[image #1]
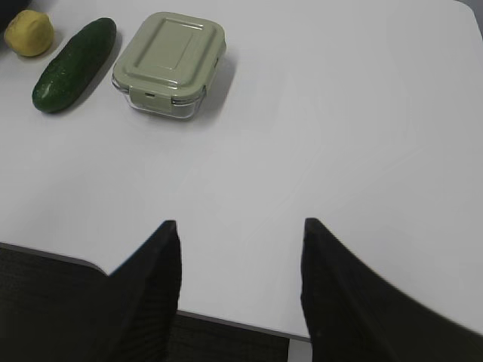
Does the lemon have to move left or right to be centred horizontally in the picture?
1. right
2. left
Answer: 1.
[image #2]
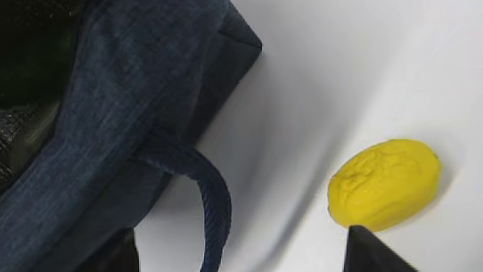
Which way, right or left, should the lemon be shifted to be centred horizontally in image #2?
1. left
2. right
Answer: 1.
